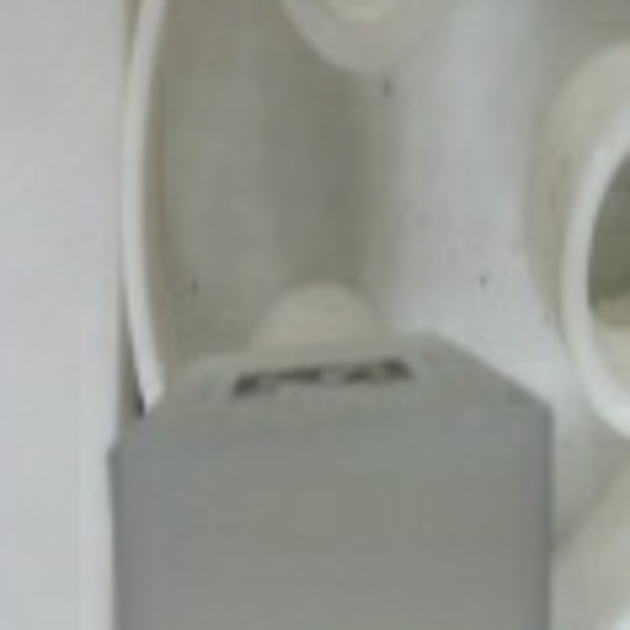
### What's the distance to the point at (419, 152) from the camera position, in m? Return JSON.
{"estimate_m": 0.149}

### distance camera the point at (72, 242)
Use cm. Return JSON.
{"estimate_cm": 12.7}

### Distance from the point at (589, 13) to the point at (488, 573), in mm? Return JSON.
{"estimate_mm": 90}

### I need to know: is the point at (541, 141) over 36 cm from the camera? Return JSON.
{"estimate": false}

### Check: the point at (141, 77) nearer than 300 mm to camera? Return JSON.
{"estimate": true}

